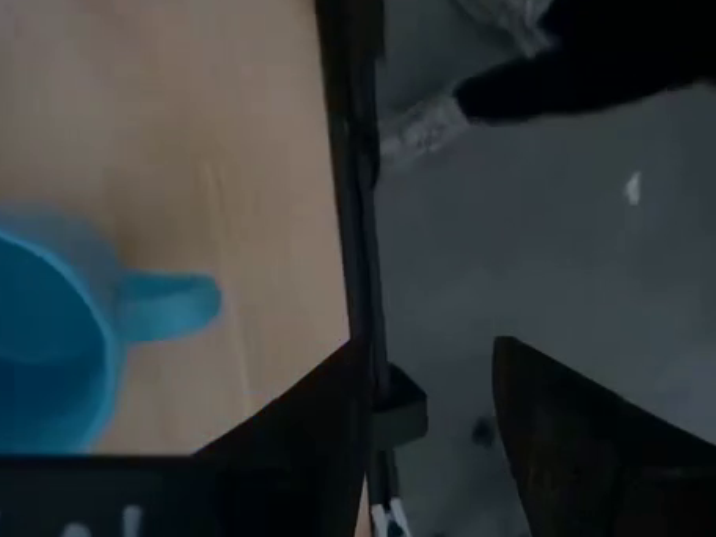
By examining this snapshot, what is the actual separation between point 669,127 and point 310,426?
63.29 inches

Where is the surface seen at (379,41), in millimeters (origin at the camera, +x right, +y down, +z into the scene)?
(10, -102, 228)

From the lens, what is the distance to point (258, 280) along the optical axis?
0.265 meters

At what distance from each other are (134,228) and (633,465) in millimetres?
234

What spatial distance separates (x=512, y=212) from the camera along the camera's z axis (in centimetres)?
125.9

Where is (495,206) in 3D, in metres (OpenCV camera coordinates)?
(0.342, -0.154, 1.245)

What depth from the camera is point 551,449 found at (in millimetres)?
75

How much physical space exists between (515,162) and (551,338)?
50.0 cm

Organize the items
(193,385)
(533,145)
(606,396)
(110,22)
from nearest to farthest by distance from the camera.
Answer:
(606,396) → (110,22) → (193,385) → (533,145)

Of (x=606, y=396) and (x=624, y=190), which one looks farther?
(x=624, y=190)

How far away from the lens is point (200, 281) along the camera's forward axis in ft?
0.613

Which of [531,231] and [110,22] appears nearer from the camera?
[110,22]

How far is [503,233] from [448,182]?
20.1 centimetres

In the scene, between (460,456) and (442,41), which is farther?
(460,456)

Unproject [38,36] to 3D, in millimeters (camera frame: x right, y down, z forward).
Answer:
(-130, -95, 217)

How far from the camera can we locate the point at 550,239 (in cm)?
130.7

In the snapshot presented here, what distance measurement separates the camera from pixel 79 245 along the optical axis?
0.186m

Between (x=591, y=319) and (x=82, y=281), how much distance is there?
4.806 feet

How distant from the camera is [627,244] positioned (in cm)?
138.6

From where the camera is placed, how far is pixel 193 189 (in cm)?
24.7

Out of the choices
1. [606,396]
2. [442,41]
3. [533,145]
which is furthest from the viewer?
[533,145]

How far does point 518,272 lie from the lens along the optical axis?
1.302 metres

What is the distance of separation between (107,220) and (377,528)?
23.4 centimetres
